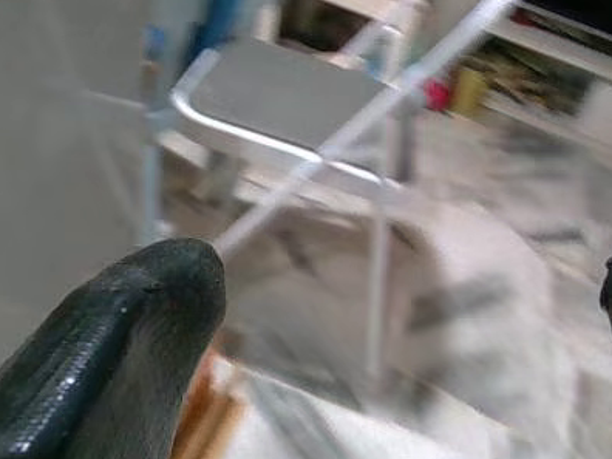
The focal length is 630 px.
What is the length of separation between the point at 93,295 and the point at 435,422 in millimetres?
1115

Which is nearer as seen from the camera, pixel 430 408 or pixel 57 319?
pixel 57 319

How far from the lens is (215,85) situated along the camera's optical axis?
1.035 m

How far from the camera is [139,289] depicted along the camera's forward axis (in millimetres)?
76

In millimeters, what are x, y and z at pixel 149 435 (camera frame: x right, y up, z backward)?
(-20, -26, -81)

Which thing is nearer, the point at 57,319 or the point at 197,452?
the point at 57,319

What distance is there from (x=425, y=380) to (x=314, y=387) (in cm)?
22.1

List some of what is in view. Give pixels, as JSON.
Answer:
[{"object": "folding chair", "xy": [316, 105]}]

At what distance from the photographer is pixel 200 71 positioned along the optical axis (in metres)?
1.057

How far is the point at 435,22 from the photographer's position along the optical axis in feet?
3.075

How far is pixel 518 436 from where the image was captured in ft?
3.665

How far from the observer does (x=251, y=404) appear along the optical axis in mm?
1064

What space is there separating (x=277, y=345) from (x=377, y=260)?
0.296 m

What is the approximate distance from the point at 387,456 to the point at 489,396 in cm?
27.0

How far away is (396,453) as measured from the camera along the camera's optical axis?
103.8 cm

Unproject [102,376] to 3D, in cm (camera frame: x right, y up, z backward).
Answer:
(-2.1, -1.5, -6.7)

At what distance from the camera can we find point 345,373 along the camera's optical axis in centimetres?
115.9
